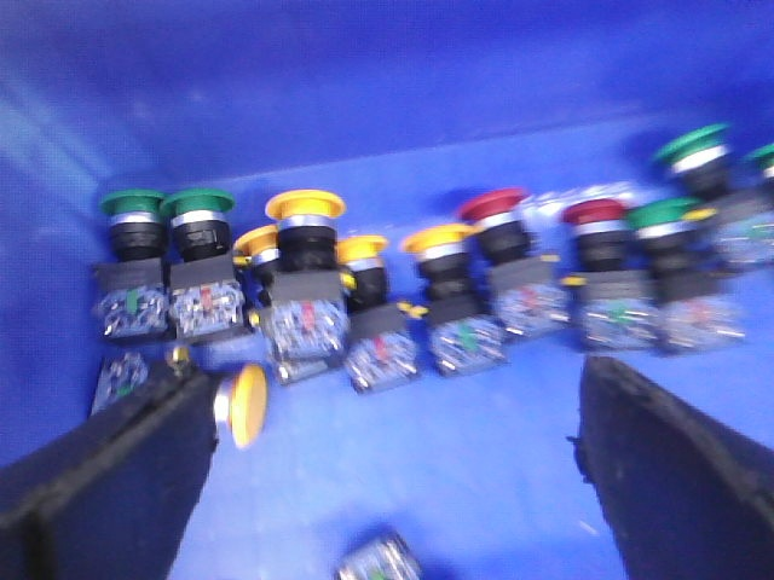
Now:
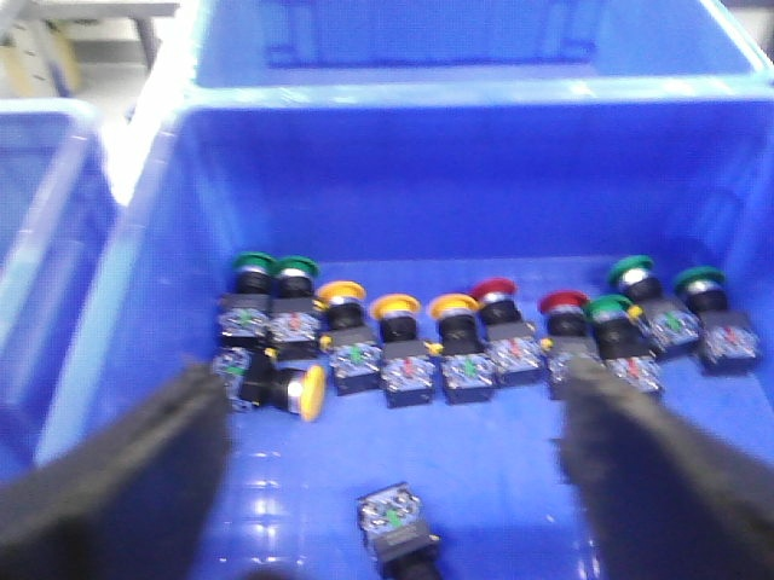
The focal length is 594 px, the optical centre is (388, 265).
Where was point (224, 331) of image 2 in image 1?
[104, 330]
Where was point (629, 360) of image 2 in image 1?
[694, 303]
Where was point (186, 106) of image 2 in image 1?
out of view
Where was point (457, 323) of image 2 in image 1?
[445, 270]
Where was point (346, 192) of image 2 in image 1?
[246, 87]
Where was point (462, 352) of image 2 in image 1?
[455, 317]
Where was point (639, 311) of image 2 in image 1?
[707, 213]
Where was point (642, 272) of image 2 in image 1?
[708, 150]
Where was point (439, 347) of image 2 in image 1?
[423, 311]
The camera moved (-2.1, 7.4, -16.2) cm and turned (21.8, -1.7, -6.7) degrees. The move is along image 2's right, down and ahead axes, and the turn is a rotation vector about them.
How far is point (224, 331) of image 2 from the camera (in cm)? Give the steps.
Match in image 1: (104, 330)
Lens distortion: small
With the camera's turn undone = (104, 330) rotated by (-21.8, 1.7, 6.7) degrees = (75, 539)
Disparity in y = 539 - 331 = 208 px
Pixels from centre = 539 - 265 = 274 px
Depth = (focal length · move down - pixels from centre · move ahead) / disparity = (594 · 7.4 - 274 · (-16.2)) / 208 = (4395.6 - (-4438.8)) / 208 = 8834.4 / 208 = 42.5 cm
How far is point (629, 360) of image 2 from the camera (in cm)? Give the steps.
Match in image 1: (694, 303)
Lens distortion: small
With the camera's turn undone = (694, 303) rotated by (-21.8, 1.7, 6.7) degrees = (733, 594)
Disparity in y = 594 - 360 = 234 px
Pixels from centre = 594 - 265 = 329 px
Depth = (focal length · move down - pixels from centre · move ahead) / disparity = (594 · 7.4 - 329 · (-16.2)) / 234 = (4395.6 - (-5329.8)) / 234 = 9725.4 / 234 = 41.6 cm
